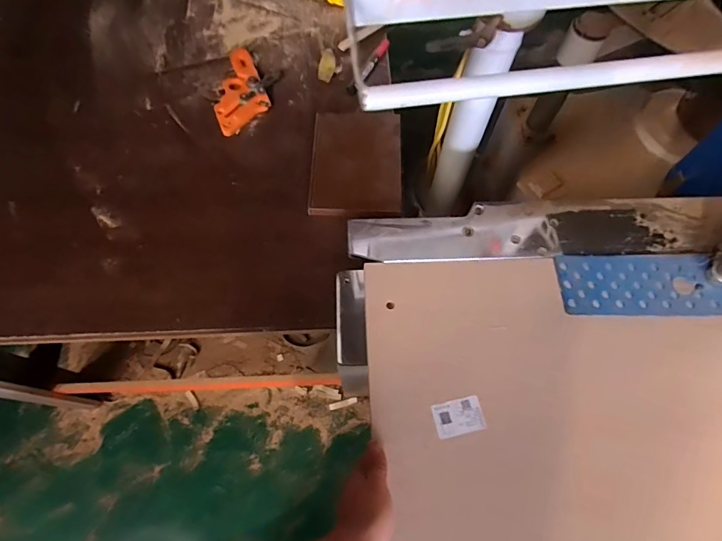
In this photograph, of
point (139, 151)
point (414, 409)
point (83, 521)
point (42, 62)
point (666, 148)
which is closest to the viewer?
point (414, 409)

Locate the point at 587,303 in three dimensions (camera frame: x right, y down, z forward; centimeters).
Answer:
(27.5, 4.0, 51.8)

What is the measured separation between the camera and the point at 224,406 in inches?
53.43

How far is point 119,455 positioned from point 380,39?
1359 millimetres

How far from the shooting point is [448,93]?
16.30 inches

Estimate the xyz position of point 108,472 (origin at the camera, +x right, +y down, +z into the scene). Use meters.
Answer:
(-0.759, 0.608, 1.283)

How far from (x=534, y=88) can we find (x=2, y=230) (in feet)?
2.317

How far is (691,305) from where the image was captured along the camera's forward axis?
1.722 feet

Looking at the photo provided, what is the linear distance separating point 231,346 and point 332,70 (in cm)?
97.8

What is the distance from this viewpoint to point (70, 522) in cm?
124.0

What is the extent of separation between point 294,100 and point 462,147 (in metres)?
0.306

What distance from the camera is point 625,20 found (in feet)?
2.715

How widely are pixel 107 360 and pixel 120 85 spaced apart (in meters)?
0.954

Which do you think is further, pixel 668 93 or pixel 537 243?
pixel 668 93

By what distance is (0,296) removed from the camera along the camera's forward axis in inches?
23.34

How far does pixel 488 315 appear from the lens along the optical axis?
0.551 m

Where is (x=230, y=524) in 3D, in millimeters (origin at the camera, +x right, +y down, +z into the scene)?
(-387, 757, 1266)

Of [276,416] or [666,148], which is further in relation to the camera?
[276,416]

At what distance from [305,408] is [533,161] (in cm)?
98.7

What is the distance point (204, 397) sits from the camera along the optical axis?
135.7cm

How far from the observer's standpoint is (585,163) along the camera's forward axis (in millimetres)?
1062

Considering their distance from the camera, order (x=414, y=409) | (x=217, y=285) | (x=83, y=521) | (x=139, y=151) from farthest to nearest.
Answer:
(x=83, y=521), (x=139, y=151), (x=217, y=285), (x=414, y=409)

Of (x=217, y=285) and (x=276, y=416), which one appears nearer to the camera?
(x=217, y=285)
